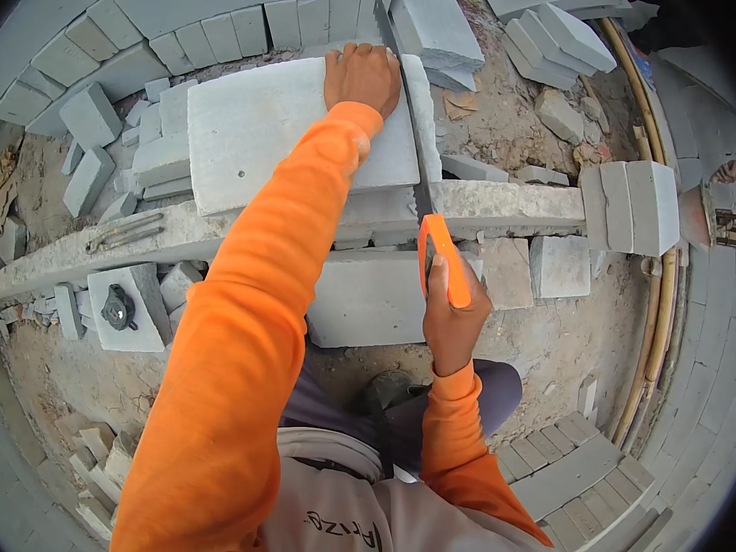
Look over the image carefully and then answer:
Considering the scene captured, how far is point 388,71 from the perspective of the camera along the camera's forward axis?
0.27 metres

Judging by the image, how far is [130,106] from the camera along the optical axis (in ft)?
1.75

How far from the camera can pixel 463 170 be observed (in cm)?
64.4

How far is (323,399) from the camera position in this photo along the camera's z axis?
480 millimetres

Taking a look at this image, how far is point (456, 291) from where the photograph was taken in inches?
11.85

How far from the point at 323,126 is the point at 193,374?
24.3 cm

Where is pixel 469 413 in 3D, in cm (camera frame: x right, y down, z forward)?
(13.4, 17.6, 31.9)

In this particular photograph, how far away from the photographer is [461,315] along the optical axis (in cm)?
29.5

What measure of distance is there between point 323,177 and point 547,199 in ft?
1.73

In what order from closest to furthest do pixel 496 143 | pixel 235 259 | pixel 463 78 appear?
1. pixel 235 259
2. pixel 463 78
3. pixel 496 143

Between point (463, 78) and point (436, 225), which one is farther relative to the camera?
point (463, 78)

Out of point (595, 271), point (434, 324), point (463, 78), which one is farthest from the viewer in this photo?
point (595, 271)

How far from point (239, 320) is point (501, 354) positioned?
2.746 feet

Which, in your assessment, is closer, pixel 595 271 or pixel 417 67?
pixel 417 67

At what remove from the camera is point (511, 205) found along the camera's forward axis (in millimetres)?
506

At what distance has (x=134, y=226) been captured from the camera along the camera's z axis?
1.237 ft

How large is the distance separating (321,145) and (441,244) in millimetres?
173

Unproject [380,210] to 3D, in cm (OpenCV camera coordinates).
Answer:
(2.1, -10.9, 46.3)

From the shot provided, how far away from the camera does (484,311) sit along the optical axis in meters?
0.29

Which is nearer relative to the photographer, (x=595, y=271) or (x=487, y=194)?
(x=487, y=194)

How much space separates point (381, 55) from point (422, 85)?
0.280ft

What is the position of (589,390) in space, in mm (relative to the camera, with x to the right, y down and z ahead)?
(983, 485, 875)

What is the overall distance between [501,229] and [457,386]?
545mm
